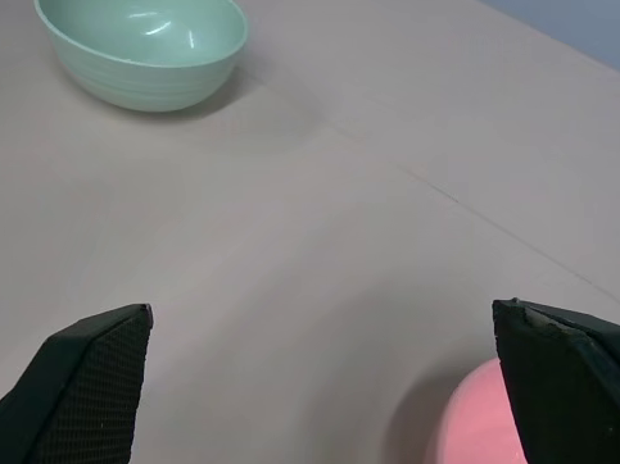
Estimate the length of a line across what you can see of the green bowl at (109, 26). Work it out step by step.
True span ~ 12.1 cm
Edges: (35, 4), (234, 65)
Span in pixels = sqrt((234 - 35)**2 + (65 - 4)**2) = 208 px
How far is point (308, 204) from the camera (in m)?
0.324
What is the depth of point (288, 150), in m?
0.351
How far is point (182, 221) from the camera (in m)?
0.288
